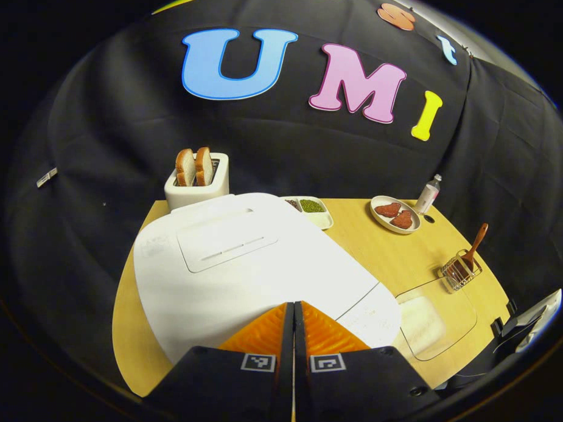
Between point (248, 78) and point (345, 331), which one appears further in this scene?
point (248, 78)

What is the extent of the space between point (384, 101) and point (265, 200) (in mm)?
599

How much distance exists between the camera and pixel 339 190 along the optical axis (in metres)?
0.750

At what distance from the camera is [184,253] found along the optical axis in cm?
19.0

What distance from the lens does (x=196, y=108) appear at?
1.435ft

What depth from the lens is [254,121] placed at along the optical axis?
50.7 centimetres

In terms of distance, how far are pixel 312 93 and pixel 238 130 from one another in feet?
0.837

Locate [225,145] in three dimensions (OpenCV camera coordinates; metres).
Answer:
(-0.170, -0.226, 0.539)

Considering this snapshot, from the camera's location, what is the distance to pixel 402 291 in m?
0.374

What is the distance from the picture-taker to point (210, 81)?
1.275ft

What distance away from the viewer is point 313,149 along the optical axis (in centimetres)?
60.4

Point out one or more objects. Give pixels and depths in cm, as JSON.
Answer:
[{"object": "closed cooker", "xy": [241, 261], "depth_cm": 19.0}, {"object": "lighter panel", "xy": [369, 312], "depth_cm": 14.4}, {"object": "toaster", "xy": [198, 194], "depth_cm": 36.1}]

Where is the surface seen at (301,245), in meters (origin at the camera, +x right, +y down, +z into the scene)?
(0.023, 0.045, 0.216)

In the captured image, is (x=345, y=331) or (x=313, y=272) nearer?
(x=345, y=331)

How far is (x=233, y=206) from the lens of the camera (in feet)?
0.900

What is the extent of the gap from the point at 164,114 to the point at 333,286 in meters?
0.611

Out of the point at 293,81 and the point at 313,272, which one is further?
the point at 293,81

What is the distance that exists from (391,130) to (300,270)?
70.6cm
